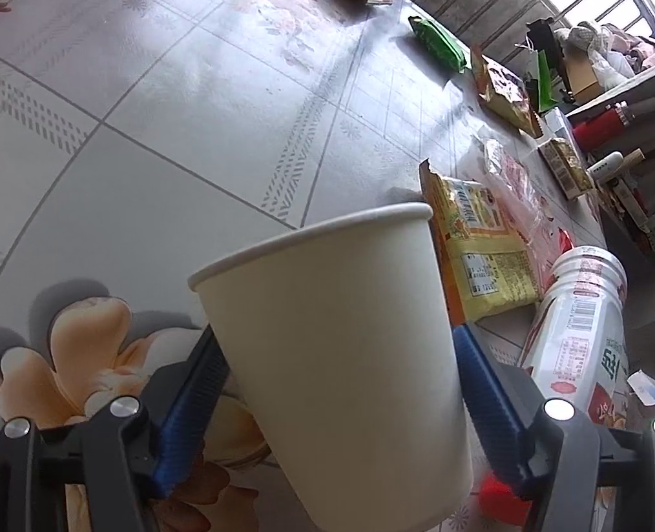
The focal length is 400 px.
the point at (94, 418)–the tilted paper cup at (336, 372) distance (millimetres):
55
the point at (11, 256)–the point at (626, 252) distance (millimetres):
1252
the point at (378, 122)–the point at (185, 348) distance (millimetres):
186
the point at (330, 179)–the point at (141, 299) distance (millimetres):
113
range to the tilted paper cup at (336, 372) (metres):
0.085
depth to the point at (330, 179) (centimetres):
20.0
